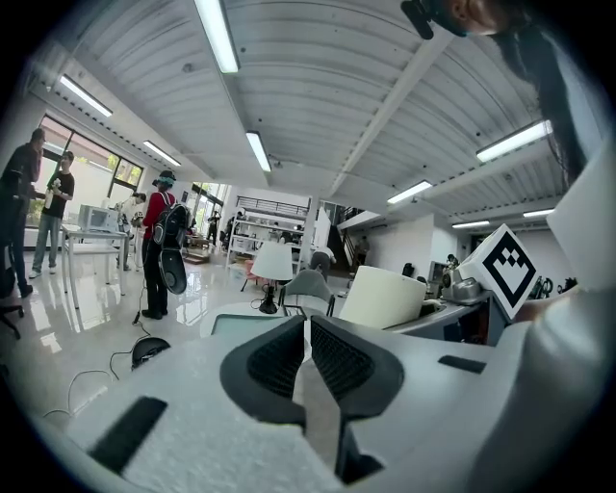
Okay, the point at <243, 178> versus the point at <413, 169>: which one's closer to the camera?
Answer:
point at <413, 169>
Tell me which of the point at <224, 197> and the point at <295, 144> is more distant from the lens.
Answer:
point at <224, 197>
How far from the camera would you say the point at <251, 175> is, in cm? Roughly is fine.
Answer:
380
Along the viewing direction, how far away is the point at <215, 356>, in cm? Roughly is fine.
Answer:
5
